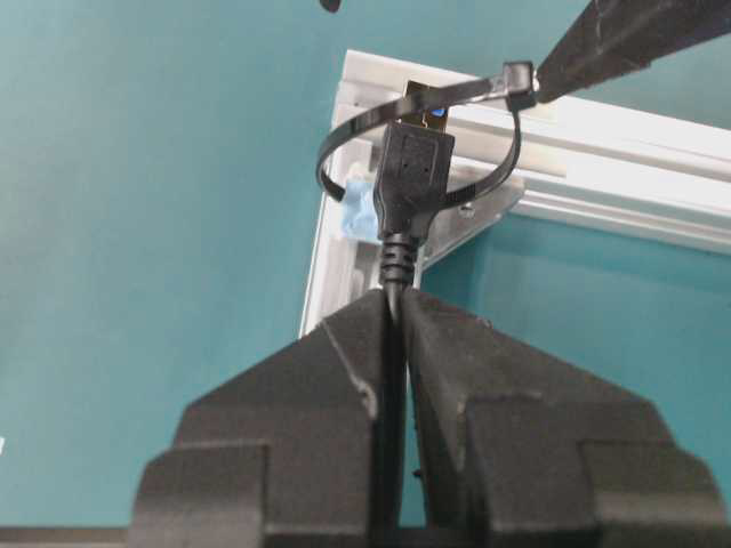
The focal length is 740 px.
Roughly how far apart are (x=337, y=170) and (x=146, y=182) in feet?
0.21

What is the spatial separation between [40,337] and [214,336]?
0.156 feet

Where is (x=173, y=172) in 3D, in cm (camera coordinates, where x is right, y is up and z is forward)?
(-5.7, 3.4, 22.5)

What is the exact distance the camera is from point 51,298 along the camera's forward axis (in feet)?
0.69

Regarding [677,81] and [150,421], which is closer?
[150,421]

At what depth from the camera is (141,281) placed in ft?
0.71

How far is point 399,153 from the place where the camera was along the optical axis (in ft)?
0.53

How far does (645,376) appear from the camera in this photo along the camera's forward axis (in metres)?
0.23

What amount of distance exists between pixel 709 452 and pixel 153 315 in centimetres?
17.4

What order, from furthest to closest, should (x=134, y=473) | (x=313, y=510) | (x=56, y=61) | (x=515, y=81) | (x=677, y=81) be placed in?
1. (x=677, y=81)
2. (x=56, y=61)
3. (x=134, y=473)
4. (x=515, y=81)
5. (x=313, y=510)

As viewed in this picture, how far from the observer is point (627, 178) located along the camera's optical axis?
215 mm

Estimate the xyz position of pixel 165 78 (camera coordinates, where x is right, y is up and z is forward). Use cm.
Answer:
(-6.1, 6.4, 23.2)

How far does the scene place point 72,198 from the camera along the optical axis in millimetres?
218

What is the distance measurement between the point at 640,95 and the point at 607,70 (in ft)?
0.46

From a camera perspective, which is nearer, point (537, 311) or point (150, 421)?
point (150, 421)

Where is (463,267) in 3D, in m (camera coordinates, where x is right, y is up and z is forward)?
(0.032, 0.005, 0.232)

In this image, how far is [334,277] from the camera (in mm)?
195

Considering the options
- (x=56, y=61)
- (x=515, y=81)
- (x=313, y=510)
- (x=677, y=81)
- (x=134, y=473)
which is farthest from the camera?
(x=677, y=81)

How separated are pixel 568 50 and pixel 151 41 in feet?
0.49

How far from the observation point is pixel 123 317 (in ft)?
0.70

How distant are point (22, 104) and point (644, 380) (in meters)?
0.21

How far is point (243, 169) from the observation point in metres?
0.23

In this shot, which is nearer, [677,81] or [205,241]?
[205,241]
